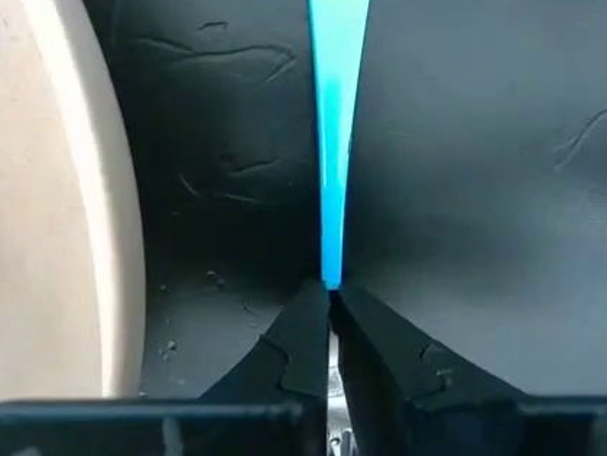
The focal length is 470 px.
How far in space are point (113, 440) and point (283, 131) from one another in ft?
0.260

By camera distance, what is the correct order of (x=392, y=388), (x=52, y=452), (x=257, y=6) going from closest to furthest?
(x=52, y=452) → (x=392, y=388) → (x=257, y=6)

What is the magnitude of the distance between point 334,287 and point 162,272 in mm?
41

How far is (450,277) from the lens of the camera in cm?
11.2

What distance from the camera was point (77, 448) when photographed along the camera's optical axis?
3.5cm

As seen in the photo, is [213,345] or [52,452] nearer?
[52,452]

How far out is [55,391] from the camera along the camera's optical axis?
0.106 meters

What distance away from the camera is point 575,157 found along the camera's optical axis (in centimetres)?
10.6

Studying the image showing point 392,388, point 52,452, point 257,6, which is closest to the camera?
point 52,452

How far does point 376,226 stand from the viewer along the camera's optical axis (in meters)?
0.109

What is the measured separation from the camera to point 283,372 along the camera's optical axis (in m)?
0.064

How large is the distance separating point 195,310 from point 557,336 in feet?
0.293

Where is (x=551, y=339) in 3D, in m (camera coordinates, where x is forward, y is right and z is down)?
(0.117, 0.061, 0.027)

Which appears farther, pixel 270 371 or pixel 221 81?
pixel 221 81

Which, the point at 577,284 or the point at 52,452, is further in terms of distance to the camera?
the point at 577,284

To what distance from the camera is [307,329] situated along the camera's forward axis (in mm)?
79

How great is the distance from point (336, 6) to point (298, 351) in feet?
0.232

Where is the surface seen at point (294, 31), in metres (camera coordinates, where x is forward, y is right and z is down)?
(0.099, -0.002, -0.042)

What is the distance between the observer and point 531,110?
0.339ft

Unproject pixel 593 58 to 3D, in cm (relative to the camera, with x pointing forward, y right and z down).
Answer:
(10.1, 6.2, -3.6)

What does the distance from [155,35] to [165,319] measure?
0.066 metres

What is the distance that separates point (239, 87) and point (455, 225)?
5.8 cm

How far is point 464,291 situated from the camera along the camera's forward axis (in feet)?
0.372
